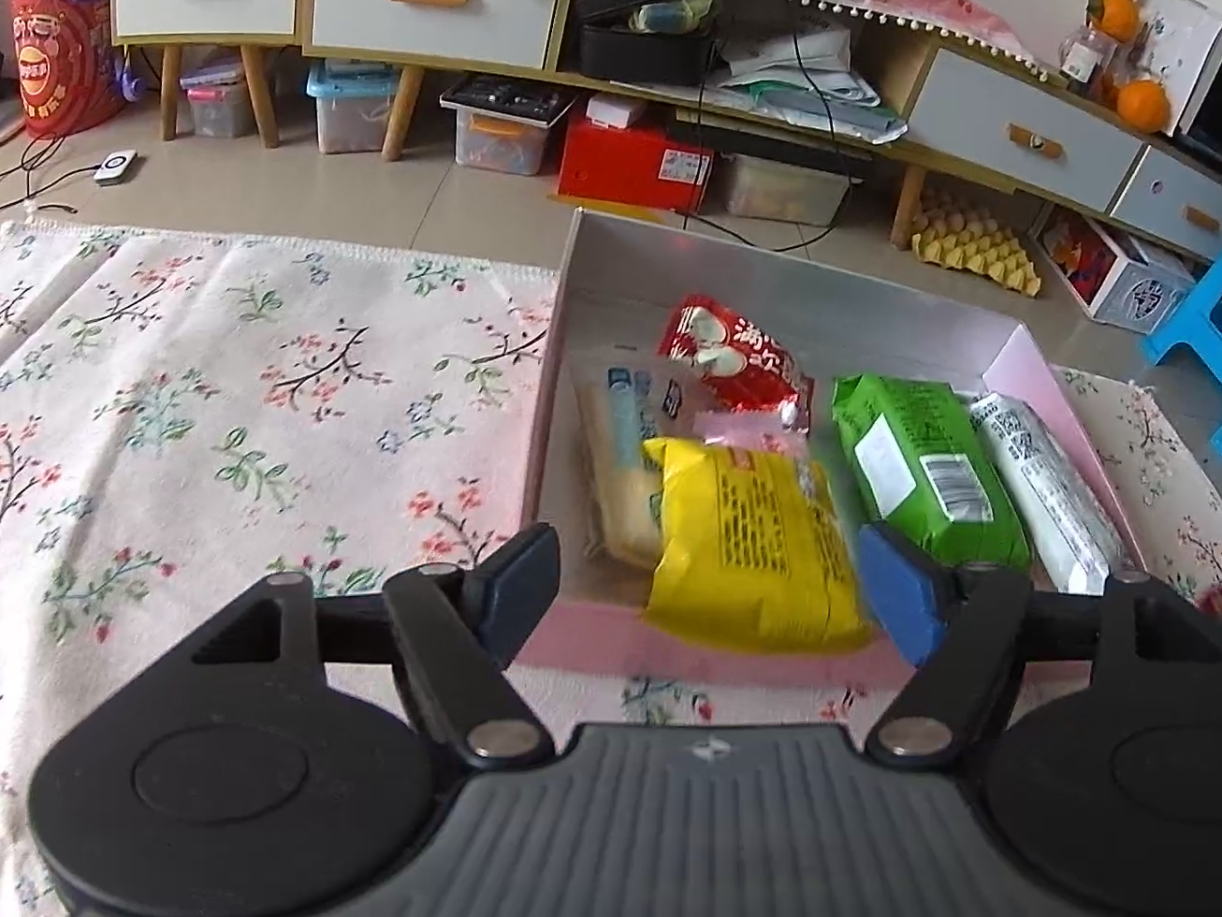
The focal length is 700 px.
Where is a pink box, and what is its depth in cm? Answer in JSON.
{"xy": [622, 280], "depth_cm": 32.5}
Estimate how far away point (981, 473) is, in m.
0.253
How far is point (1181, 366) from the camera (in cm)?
123.9
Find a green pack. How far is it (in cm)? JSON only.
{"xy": [924, 473], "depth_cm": 24.6}
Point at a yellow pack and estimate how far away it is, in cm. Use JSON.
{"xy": [752, 571], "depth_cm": 16.9}
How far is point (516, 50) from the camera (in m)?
0.870
